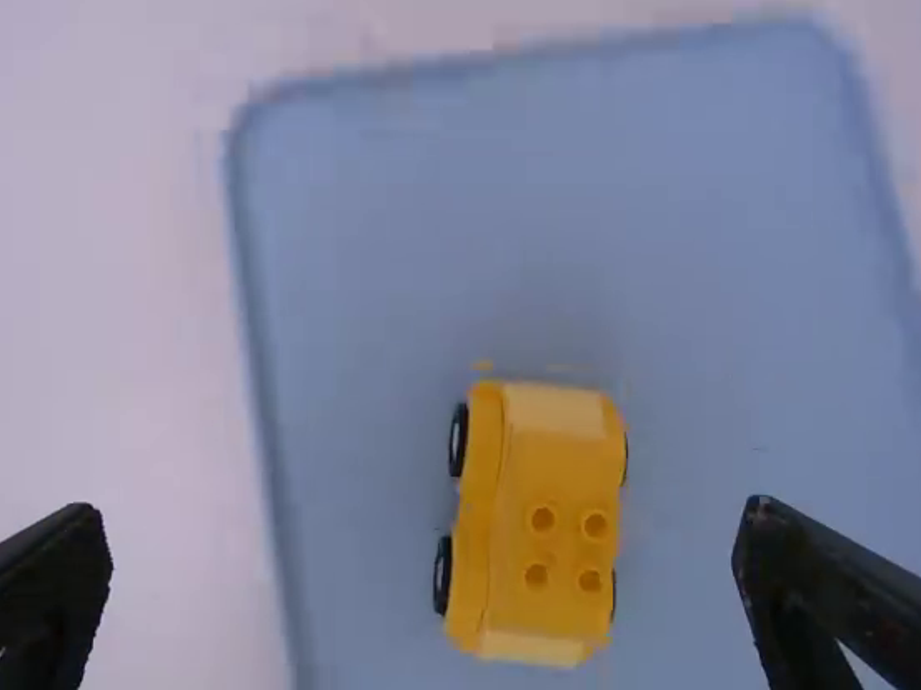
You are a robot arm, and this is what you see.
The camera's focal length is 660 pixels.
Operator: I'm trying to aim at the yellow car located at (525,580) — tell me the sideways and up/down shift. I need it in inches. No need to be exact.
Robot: Translate 1 inch to the right and 3 inches down.
